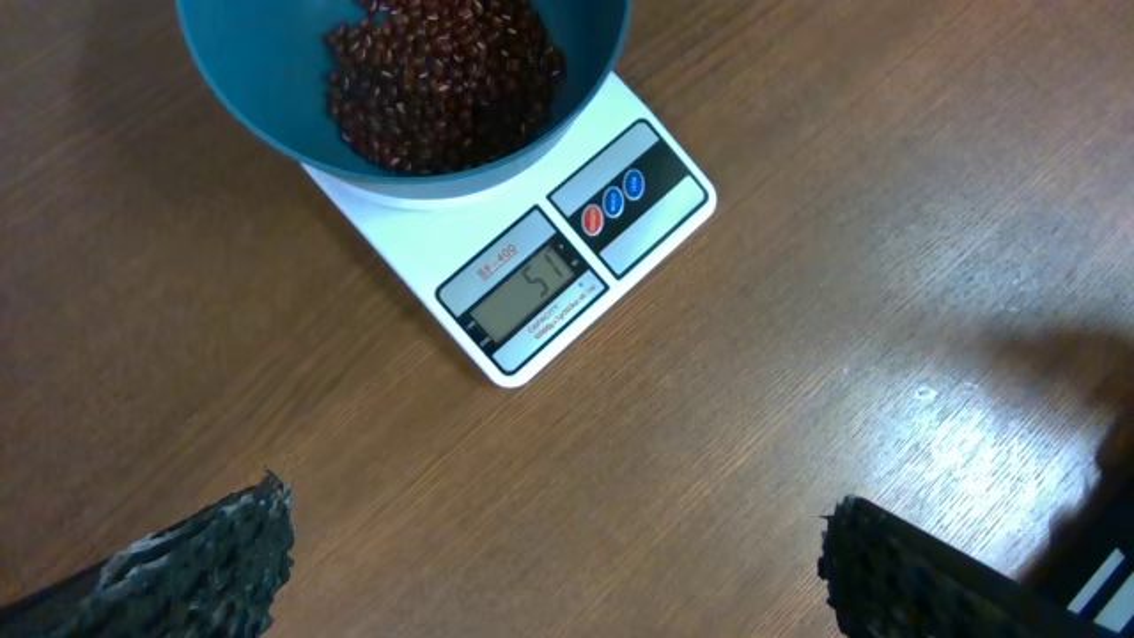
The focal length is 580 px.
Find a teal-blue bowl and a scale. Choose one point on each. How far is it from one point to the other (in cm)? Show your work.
Teal-blue bowl: at (254, 38), depth ≈ 24.0 cm
Scale: at (521, 257), depth ≈ 28.6 cm
Offset across the image ≈ 14.0 cm
Depth offset = 28.6 − 24.0 = 4.6 cm
Straight-line distance = √(offset across the image² + depth offset²) = √(14.0² + 4.6²) = 14.7 cm
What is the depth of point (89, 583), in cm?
6.2
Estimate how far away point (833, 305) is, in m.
0.32
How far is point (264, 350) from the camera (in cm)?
29.1
